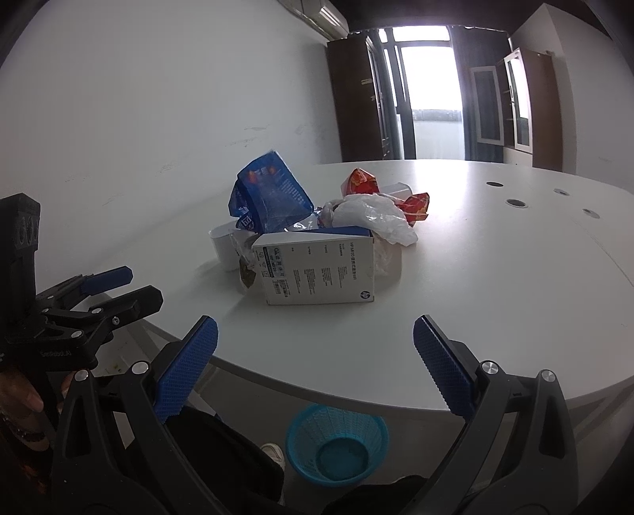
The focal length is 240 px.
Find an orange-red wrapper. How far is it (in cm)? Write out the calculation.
Location: (359, 181)
Endpoints: (343, 183), (376, 179)
Size in the image = √((376 - 343)² + (183 - 179)²) = 33 px
Actual size ≈ 5.1 cm
Depth = focal length · actual size / size in the image = 240 · 5.1 / 33 = 37.1 cm
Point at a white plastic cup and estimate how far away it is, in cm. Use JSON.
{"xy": [228, 254], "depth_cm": 32.9}
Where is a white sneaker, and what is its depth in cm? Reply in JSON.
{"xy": [272, 449], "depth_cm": 61.3}
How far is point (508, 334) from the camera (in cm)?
15.9
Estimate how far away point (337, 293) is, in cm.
24.4
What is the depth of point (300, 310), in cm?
25.2
